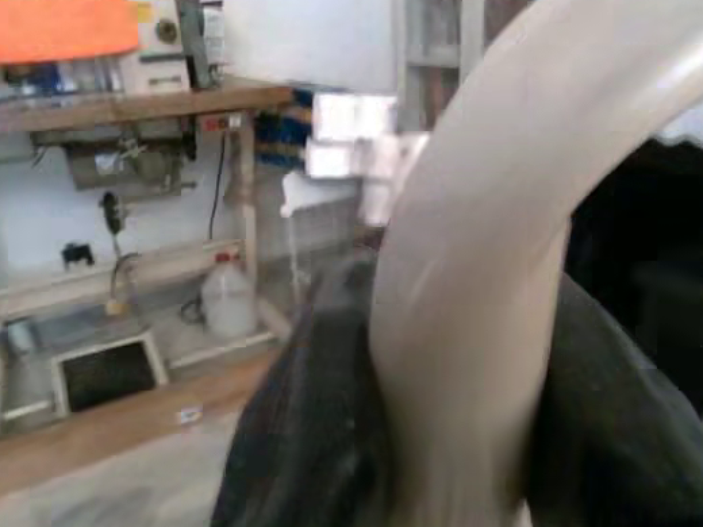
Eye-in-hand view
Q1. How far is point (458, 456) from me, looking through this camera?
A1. 0.06 m

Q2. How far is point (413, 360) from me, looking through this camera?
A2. 0.06 m

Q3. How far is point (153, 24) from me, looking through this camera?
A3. 1.07 m

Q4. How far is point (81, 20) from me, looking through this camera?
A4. 1.01 m

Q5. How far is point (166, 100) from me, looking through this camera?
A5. 1.05 m

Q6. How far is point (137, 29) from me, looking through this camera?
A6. 1.06 m

